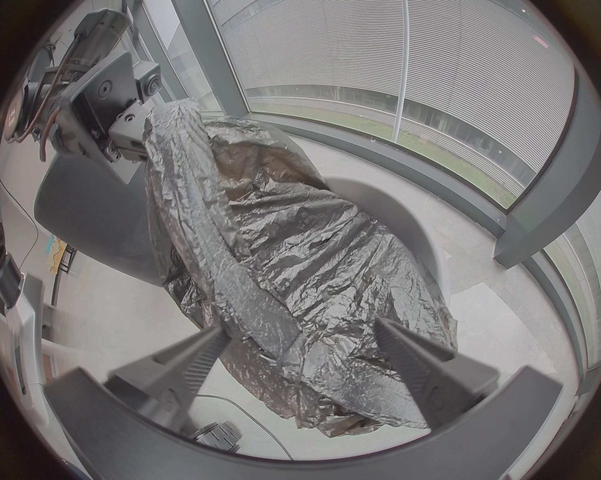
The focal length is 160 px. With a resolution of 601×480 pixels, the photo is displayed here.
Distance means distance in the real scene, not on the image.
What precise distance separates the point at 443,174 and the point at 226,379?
0.815m

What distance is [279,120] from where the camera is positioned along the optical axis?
2.269 ft

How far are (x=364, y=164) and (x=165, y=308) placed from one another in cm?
80.8

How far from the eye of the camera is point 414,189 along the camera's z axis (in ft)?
1.376

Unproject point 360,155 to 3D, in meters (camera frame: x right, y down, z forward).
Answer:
(0.210, -0.305, 0.516)

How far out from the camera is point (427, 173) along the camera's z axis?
1.261ft

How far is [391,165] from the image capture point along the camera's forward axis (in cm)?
45.2

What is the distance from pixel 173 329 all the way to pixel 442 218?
833 mm

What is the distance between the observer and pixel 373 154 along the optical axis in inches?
18.70

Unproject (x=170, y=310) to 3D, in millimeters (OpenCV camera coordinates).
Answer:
(-401, 214, 387)

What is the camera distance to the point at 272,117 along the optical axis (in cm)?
72.6

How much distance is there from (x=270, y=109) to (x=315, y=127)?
35.3cm

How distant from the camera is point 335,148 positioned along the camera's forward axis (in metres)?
0.571

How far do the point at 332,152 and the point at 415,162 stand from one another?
0.298 metres

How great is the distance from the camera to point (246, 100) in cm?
75.2

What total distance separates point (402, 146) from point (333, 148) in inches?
10.13

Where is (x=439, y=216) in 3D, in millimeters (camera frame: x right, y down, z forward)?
(387, -70, 365)

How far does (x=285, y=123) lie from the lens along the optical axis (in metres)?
0.659
